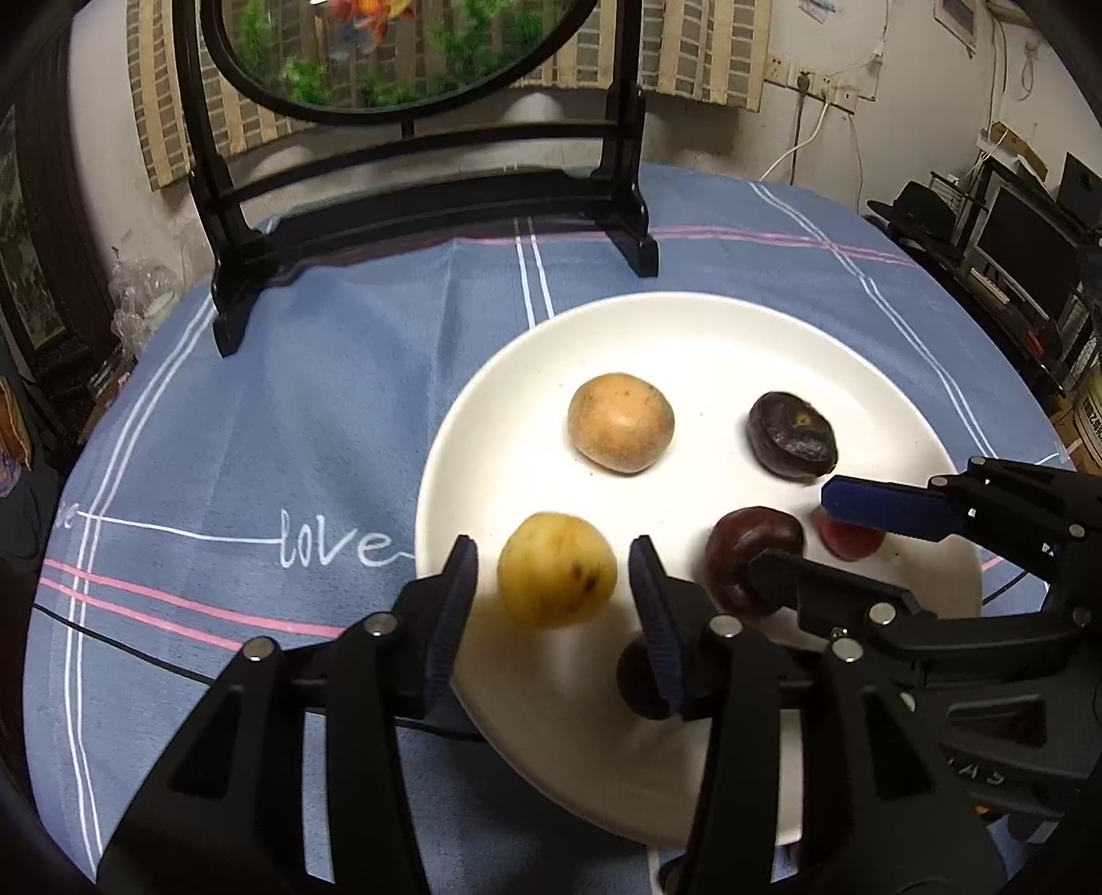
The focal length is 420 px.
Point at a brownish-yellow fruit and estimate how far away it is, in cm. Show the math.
Pixel: (618, 418)
Edge pixels: (572, 397), (667, 445)
Size in pixels = sqrt((667 - 572)^2 + (445 - 397)^2) = 106 px
Actual size ≈ 4.4 cm
Depth = focal length * actual size / size in pixels = 420 * 4.4 / 106 = 17.4 cm
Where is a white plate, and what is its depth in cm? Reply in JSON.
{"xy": [541, 694], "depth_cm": 11.8}
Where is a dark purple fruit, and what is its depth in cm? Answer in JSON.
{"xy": [790, 436], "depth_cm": 16.7}
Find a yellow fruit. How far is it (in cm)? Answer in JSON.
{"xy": [556, 566], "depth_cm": 11.9}
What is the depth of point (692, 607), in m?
0.084
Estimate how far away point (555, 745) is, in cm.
10.1
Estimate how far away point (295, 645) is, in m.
0.131
